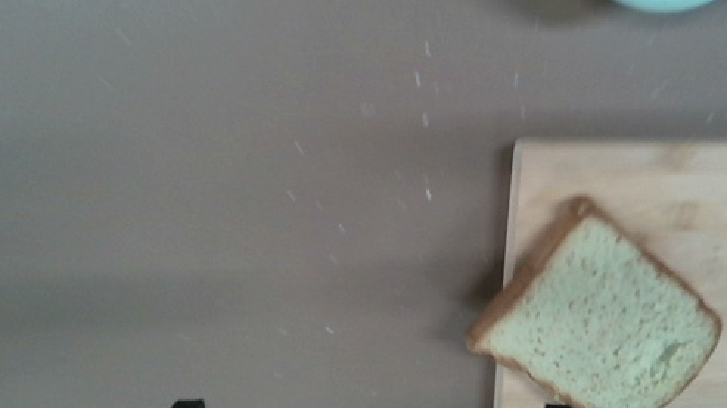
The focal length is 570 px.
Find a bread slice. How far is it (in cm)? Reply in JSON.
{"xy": [596, 318], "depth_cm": 34.9}
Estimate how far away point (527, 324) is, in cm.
34.5
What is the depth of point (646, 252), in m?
0.34
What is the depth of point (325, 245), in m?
0.35
